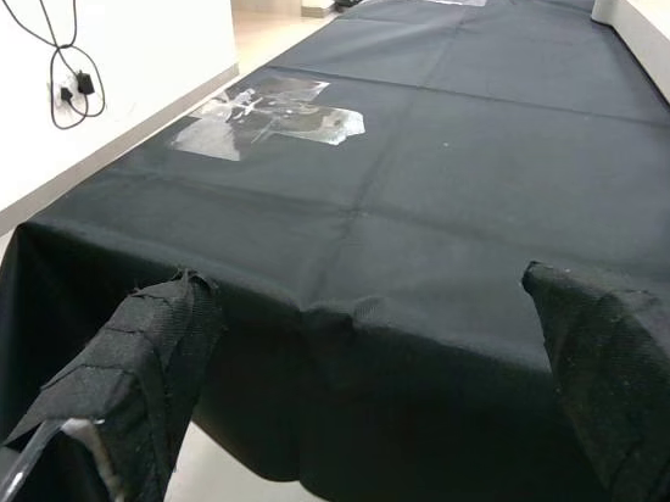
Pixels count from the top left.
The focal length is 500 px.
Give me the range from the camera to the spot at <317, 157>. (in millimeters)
313 mm
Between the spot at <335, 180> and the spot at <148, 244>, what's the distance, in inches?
4 in
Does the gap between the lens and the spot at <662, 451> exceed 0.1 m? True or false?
false
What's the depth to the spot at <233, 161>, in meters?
0.31 m
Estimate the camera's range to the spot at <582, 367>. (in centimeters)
8 cm
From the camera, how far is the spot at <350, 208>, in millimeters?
268 mm
